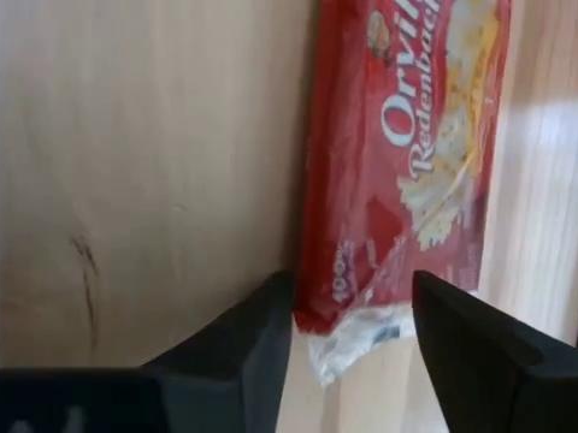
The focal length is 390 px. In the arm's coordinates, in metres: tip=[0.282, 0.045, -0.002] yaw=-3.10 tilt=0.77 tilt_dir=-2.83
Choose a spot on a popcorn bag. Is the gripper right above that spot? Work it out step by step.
Popcorn bag: pixel (412, 52)
Going straight down, the gripper lands at: (358, 284)
Offset right in the image ≈ 0.018 m
Offset up in the image ≈ 0.063 m
Image right, in the arm's axes = (cos(yaw), sin(yaw)) = (cos(-3.10), sin(-3.10)) = (-0.999, -0.042)
Image up, in the arm's axes = (-sin(yaw), cos(yaw)) = (0.042, -0.999)
Move = offset right · image right + offset up · image up = 0.018 · (-0.999, -0.042) + 0.063 · (0.042, -0.999) = (-0.015, -0.064) m
Goal = tip + move = (0.282, 0.045) + (-0.015, -0.064) = (0.267, -0.019) m
Distance to move = √((-0.015)² + (-0.064)²) = 0.066 m
Lined up (within 0.02 m)? 0.066 ≥ 0.02, so no
